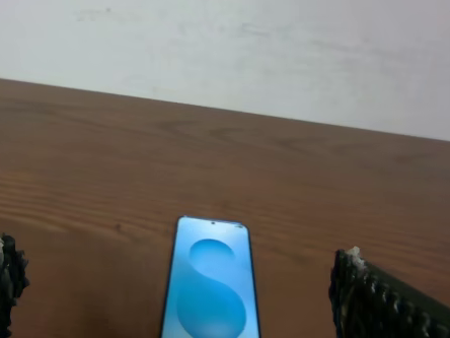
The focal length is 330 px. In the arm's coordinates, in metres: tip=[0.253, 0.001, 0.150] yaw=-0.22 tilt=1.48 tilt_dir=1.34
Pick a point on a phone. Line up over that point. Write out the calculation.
Phone: at (210, 309)
Where the gripper would land: below the image
Gap right in the image ≈ 0.043 m
Gap up in the image ≈ 0.095 m
Image right, in the arm's axes = (cos(yaw), sin(yaw)) = (cos(-0.22), sin(-0.22)) = (0.976, -0.218)
Image up, in the arm's axes = (-sin(yaw), cos(yaw)) = (0.218, 0.976)
Move = gap right * image right + gap up * image up = 0.043 * (0.976, -0.218) + 0.095 * (0.218, 0.976) = (0.063, 0.083) m
New position = tip + move = (0.253, 0.001) + (0.063, 0.083) = (0.316, 0.084) m
Distance to move = sqrt(0.063^2 + 0.083^2) = 0.104 m
Lined up before the move (within 0.02 m)? 0.104 >= 0.02, so no
